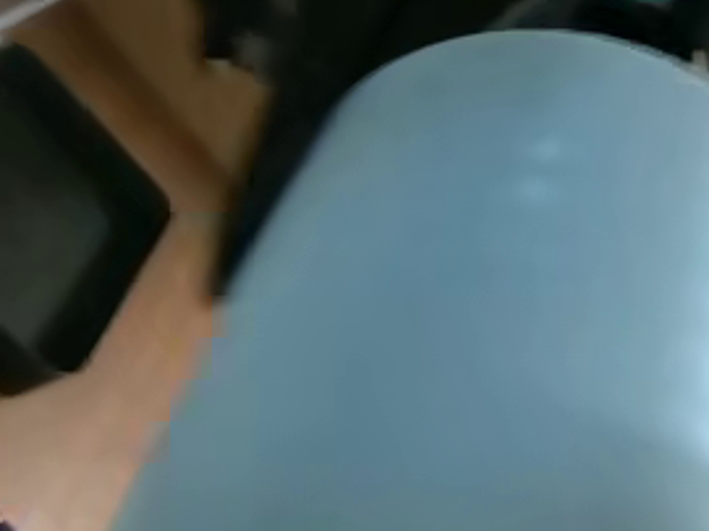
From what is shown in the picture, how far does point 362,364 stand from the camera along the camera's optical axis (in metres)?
0.07

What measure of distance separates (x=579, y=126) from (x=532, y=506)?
4.2 cm

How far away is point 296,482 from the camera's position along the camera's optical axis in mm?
68

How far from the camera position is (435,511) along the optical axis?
0.07 meters

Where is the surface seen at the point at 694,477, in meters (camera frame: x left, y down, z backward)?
(-0.028, 0.018, -0.068)

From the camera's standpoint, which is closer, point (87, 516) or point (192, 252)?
point (87, 516)

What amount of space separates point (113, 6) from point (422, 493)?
86.1 centimetres

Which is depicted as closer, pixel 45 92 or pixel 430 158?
pixel 430 158

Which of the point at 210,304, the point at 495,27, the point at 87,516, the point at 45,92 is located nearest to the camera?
the point at 495,27

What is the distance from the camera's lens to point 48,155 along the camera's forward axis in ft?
2.30

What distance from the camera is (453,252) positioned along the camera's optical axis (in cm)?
7.9

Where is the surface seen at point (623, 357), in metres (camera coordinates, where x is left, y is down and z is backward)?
(-0.024, 0.008, -0.073)

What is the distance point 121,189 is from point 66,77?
0.401 ft

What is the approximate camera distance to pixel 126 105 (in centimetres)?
83.9

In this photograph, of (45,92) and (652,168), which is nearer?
(652,168)

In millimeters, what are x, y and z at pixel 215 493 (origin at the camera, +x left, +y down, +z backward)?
(11, 19, -71)

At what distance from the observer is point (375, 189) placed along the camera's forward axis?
0.09 meters

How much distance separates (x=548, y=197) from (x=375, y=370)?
0.99 inches

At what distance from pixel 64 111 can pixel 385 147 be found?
0.68 m

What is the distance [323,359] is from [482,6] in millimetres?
76

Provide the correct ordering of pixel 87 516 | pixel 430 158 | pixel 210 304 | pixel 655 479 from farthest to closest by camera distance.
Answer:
pixel 210 304
pixel 87 516
pixel 430 158
pixel 655 479

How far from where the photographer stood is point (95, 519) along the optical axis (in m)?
0.54

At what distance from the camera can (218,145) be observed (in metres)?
0.90
